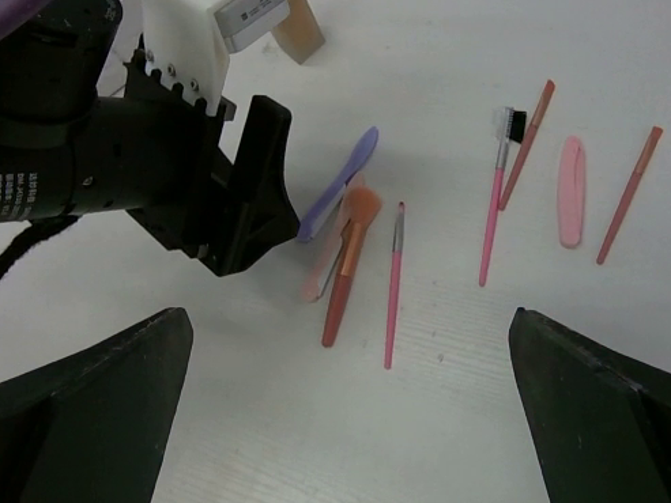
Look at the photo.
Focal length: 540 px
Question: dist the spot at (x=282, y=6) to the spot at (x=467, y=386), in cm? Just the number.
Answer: 24.4

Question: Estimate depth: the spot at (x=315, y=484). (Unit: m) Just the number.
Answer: 0.346

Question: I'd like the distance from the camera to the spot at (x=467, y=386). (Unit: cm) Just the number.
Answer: 33.7

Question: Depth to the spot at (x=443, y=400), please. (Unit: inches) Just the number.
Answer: 13.4

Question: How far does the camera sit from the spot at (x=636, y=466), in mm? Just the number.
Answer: 81

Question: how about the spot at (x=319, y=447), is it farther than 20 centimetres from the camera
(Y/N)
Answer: Y

